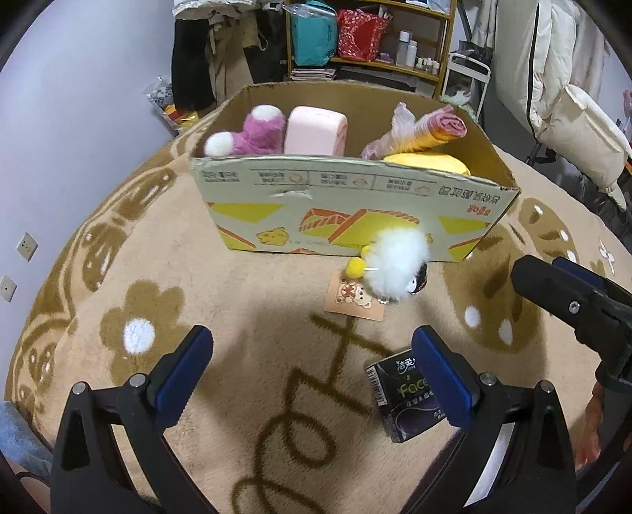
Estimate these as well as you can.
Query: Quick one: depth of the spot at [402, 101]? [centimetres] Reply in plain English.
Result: The range from the camera to the spot at [402, 101] is 20.9 centimetres.
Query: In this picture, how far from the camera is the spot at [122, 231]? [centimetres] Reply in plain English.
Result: Measured from the camera, the spot at [122, 231] is 25.3 centimetres away.
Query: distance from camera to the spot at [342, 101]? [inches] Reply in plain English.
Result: The range from the camera to the spot at [342, 101] is 8.6 inches.
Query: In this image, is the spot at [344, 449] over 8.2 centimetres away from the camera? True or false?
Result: true
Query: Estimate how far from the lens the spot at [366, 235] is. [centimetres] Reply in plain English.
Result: The distance between the lens and the spot at [366, 235] is 19.3 centimetres.
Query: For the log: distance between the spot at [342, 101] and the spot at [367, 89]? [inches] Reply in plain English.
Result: The spot at [367, 89] lies at a distance from the spot at [342, 101] of about 1.2 inches.
